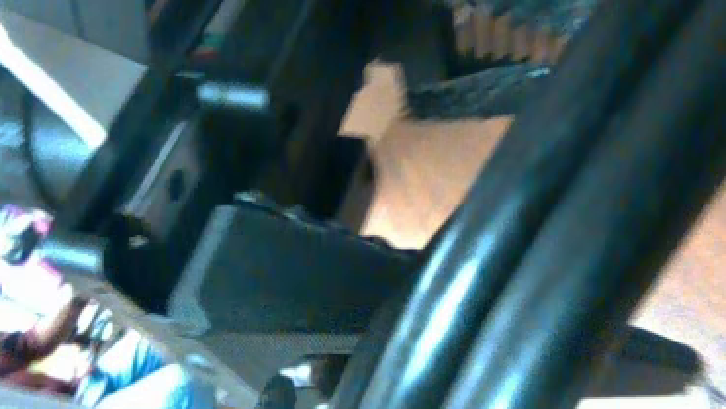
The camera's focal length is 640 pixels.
the spot at (x=680, y=282) depth (from camera): 38.9 centimeters
the spot at (x=711, y=335) depth (from camera): 35.8 centimeters
the spot at (x=484, y=188) depth (from camera): 5.6 centimeters
the spot at (x=102, y=186) depth (from camera): 10.4 centimeters
the spot at (x=124, y=45) depth (from camera): 10.7 centimeters
the spot at (x=182, y=159) depth (from camera): 11.2 centimeters
